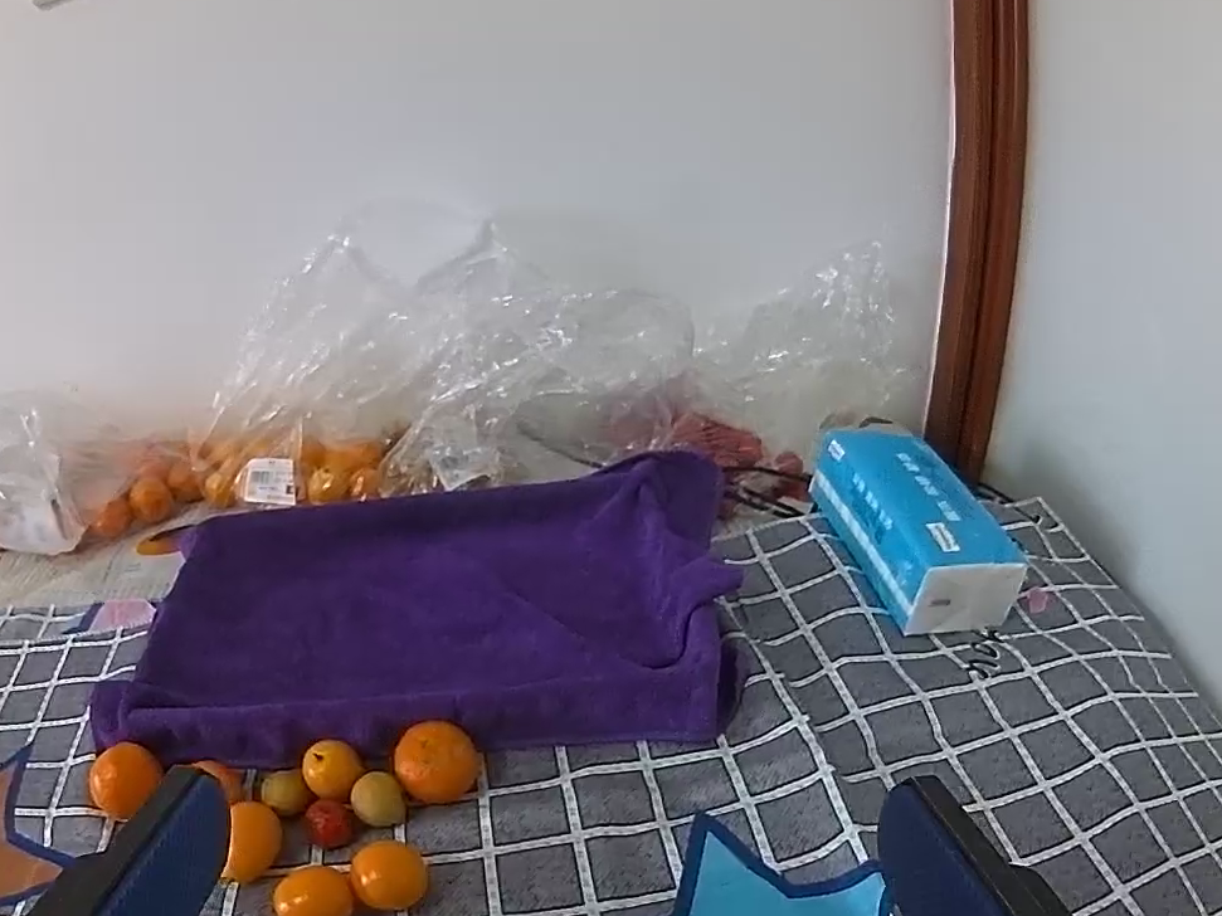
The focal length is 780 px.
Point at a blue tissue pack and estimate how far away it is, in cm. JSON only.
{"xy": [940, 565], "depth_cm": 41.1}
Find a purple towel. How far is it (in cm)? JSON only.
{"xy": [541, 610], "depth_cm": 47.3}
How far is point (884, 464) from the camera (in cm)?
48.7
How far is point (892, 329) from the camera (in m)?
0.57
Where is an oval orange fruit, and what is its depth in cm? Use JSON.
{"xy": [437, 758], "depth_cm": 36.6}
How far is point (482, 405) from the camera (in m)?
0.57
